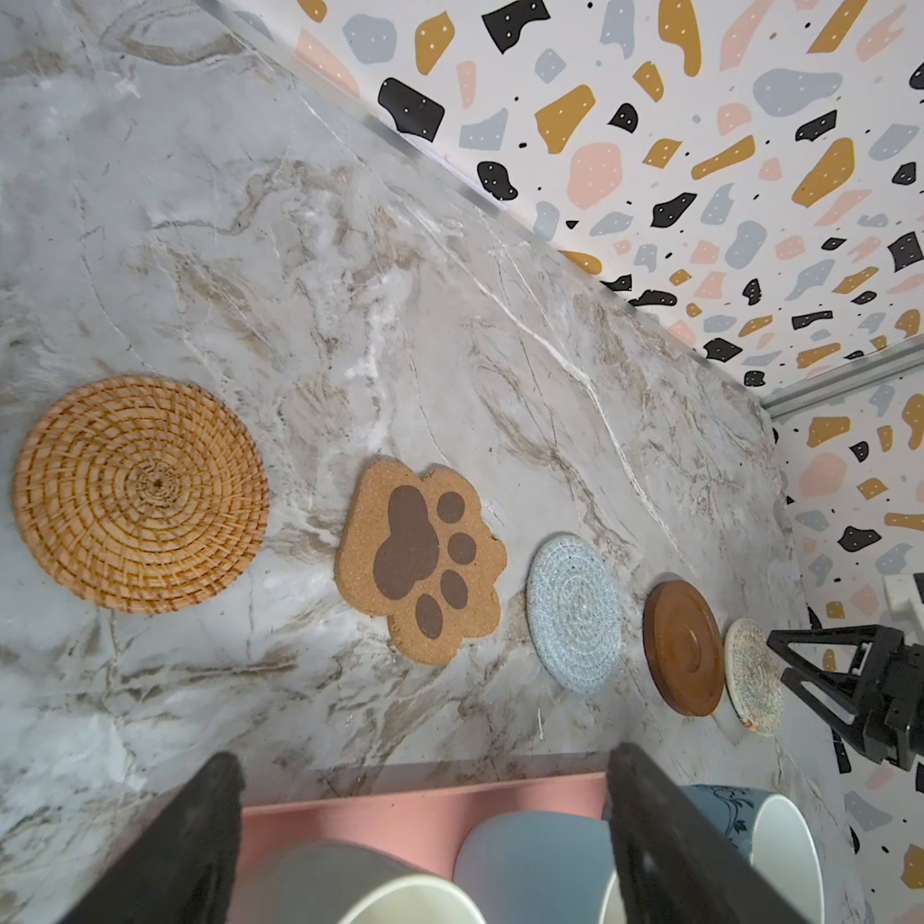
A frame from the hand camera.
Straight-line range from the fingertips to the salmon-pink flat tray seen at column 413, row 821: 218mm.
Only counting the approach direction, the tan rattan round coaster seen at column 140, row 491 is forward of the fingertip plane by 154mm.
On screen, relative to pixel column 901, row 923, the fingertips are higher.
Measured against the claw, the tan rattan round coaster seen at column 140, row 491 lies left.
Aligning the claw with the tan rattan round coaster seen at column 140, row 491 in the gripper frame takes 128mm left and 22mm down.
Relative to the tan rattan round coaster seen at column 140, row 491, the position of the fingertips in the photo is lower.
